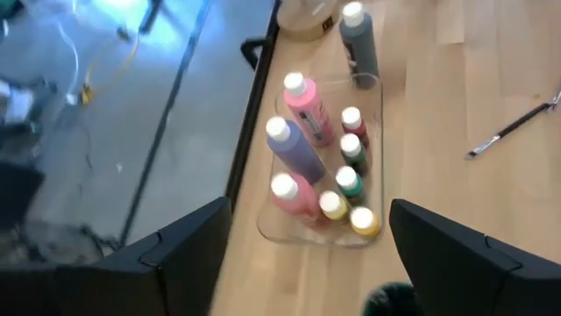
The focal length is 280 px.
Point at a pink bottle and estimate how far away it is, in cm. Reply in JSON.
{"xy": [302, 100], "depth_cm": 40.2}
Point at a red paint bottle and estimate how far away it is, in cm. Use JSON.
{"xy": [351, 119], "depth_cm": 40.6}
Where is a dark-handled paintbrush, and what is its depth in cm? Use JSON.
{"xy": [548, 105], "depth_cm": 40.9}
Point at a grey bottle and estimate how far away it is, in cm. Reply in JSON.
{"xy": [355, 25], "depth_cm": 41.6}
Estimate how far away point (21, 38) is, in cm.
347.2
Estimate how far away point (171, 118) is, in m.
2.003
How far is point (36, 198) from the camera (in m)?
2.204
